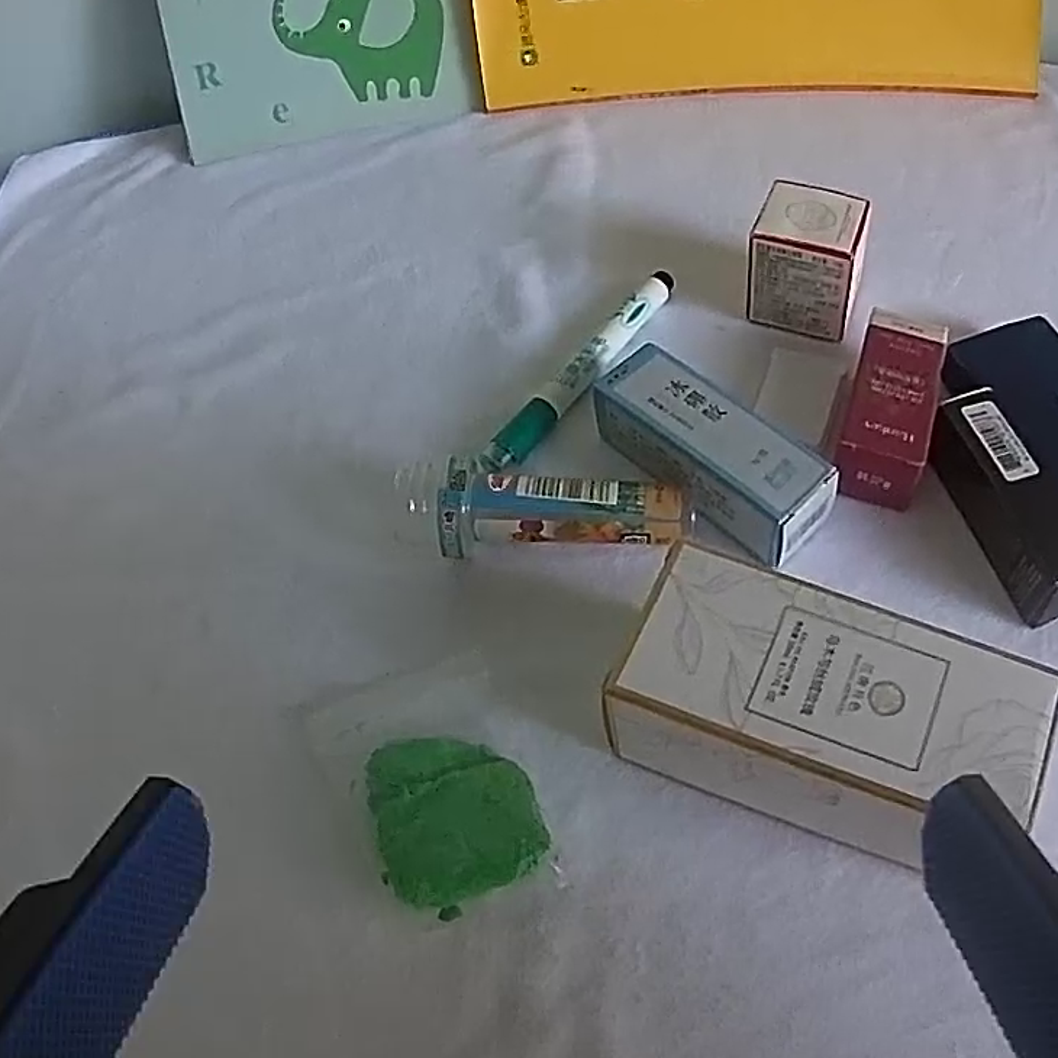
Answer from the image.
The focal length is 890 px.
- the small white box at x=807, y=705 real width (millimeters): 57
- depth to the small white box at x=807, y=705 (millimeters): 197
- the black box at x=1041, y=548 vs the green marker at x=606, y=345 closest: black box
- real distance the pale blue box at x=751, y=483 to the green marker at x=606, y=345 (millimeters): 85
